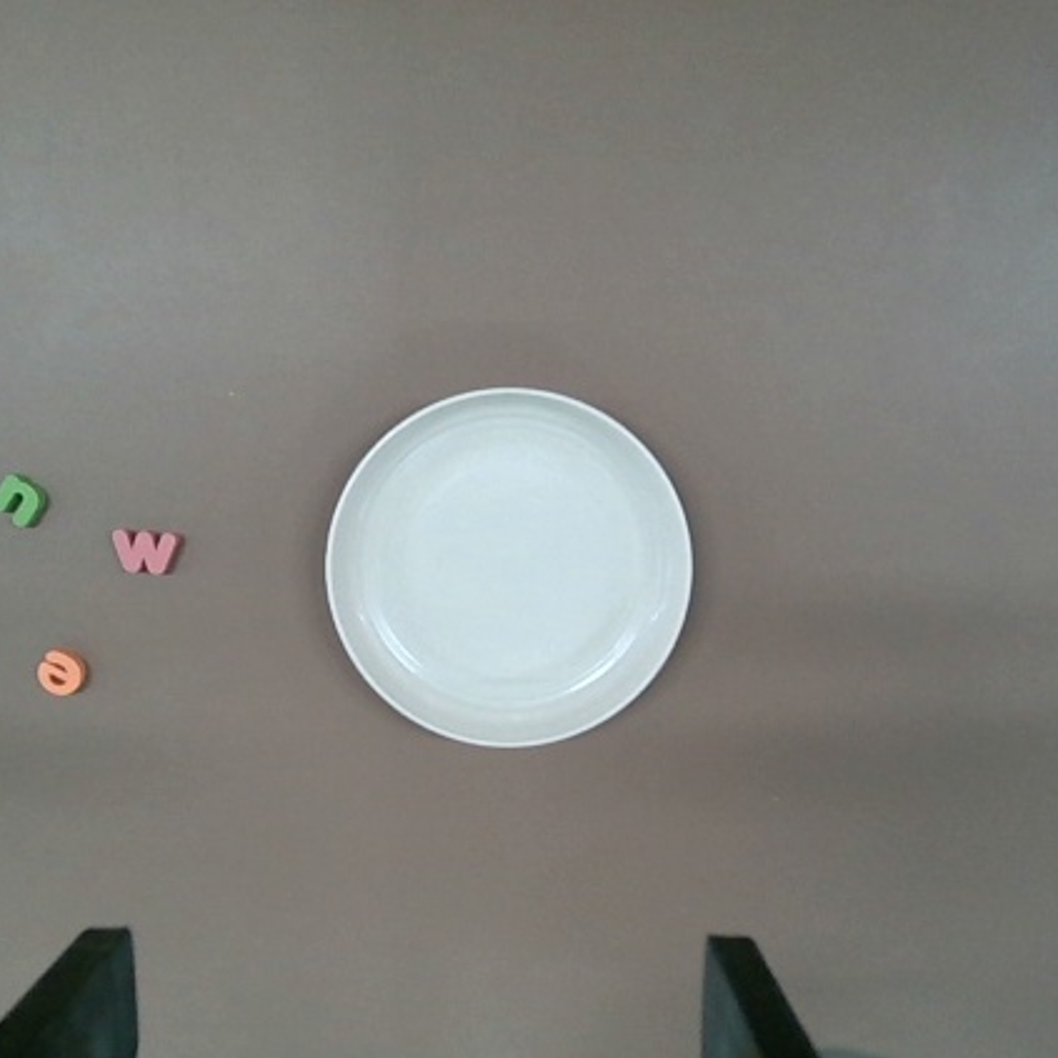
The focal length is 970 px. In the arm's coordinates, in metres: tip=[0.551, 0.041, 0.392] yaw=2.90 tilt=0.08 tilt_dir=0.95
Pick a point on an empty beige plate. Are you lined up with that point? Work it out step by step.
Empty beige plate: at (511, 569)
Going straight down, the gripper lands at: (485, 579)
Gap right in the picture ≈ 0.015 m
Gap up in the picture ≈ 0.007 m
Picture right, in the arm's axes = (cos(yaw), sin(yaw)) = (cos(2.90), sin(2.90)) = (-0.971, 0.239)
Picture up, in the arm's axes = (-sin(yaw), cos(yaw)) = (-0.239, -0.971)
Move = gap right × picture right + gap up × picture up = 0.015 × (-0.971, 0.239) + 0.007 × (-0.239, -0.971) = (-0.016, -0.003) m
Goal = tip + move = (0.551, 0.041) + (-0.016, -0.003) = (0.535, 0.038) m
Distance to move = √((-0.016)² + (-0.003)²) = 0.016 m
Lined up (within 0.02 m)? 0.016 < 0.02, so yes
